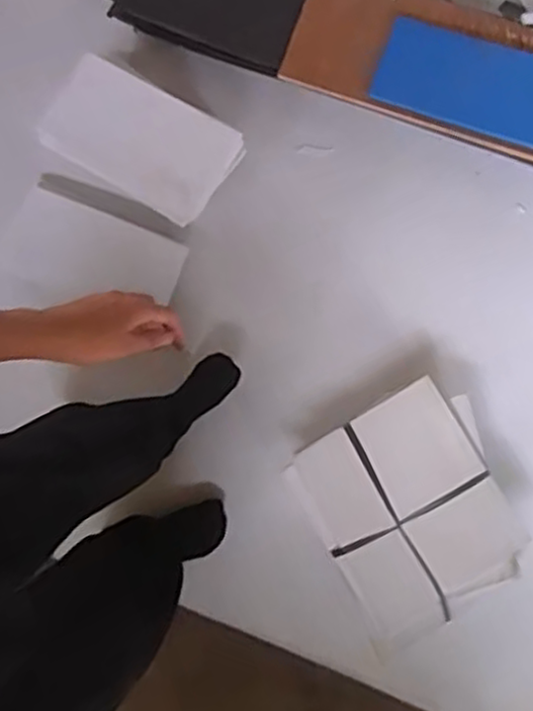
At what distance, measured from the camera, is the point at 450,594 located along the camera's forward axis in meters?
1.068

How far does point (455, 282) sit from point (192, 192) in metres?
0.467

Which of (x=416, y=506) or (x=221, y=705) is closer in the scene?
(x=416, y=506)

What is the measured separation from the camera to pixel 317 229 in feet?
3.914

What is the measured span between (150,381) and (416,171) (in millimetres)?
563

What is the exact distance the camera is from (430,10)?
1069 millimetres

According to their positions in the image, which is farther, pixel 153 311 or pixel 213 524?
pixel 213 524

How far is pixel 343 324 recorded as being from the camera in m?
1.193

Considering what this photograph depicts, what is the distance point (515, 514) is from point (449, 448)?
13.5cm

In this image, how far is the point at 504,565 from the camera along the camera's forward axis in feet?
3.425

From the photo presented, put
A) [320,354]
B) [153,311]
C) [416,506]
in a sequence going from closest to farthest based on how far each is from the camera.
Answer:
[153,311] < [416,506] < [320,354]

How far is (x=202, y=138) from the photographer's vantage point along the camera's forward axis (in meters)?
1.024

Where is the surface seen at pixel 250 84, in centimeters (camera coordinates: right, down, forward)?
(-2.8, -46.8, 113.0)

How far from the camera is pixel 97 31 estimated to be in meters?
1.186

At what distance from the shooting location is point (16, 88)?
1222 mm

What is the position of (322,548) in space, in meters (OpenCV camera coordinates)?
(0.090, 0.268, 1.081)

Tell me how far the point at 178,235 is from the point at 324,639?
640 mm

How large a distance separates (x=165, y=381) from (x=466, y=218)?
0.570 meters

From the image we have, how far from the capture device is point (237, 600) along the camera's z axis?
114.0 cm

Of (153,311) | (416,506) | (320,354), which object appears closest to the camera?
(153,311)

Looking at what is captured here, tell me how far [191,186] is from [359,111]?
0.319 metres

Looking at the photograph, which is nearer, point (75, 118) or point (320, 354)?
point (75, 118)

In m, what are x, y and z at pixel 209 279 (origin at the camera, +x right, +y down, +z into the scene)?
(-0.094, -0.139, 1.196)
